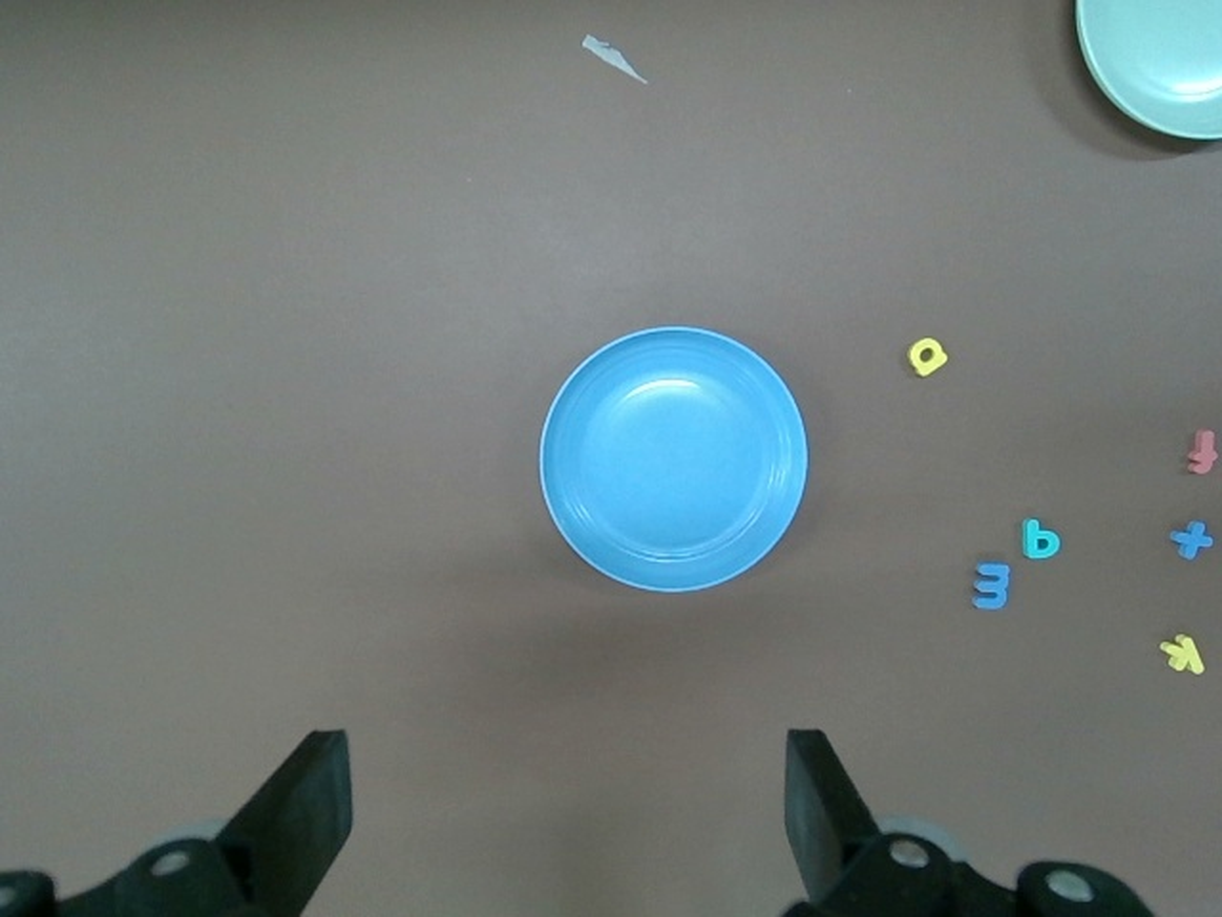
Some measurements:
Question: will need to grip the blue plate at (x=673, y=459), how wide is it
Answer: 0.200 m

Question: Estimate depth: the blue plate at (x=673, y=459).
Answer: 0.566 m

